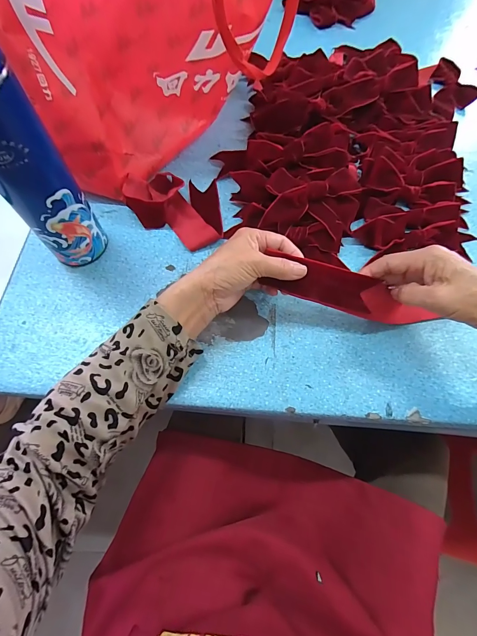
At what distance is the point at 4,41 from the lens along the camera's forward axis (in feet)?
0.904

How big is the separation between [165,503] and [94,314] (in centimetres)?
24.7

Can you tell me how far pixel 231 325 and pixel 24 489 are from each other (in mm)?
226

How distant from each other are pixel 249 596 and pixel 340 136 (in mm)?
593

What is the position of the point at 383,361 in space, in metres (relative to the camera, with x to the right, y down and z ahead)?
(0.159, 0.048, 0.337)

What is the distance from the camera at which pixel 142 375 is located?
277 mm

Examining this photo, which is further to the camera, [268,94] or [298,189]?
[268,94]

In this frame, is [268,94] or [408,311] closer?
[408,311]

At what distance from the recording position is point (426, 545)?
386 mm

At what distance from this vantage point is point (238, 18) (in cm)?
32.0

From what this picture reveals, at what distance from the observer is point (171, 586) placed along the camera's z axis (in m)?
0.344

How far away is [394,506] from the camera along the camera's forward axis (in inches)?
15.82

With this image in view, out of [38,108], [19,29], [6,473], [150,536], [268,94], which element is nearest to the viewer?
[6,473]

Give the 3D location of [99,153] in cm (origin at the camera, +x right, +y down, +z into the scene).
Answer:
(-16.3, -19.3, 36.0)

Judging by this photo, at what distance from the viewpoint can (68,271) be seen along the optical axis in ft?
1.208

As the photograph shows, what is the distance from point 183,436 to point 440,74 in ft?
2.366

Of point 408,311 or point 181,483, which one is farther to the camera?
point 181,483

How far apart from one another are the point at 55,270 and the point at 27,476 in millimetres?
227

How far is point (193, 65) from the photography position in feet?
1.182

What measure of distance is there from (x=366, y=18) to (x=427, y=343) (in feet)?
2.114

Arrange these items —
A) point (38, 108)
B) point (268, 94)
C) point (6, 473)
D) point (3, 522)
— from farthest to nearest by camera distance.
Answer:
point (268, 94), point (38, 108), point (6, 473), point (3, 522)

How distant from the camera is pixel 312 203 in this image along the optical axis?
381 millimetres

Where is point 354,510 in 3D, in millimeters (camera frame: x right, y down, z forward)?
(155, 257, 410)
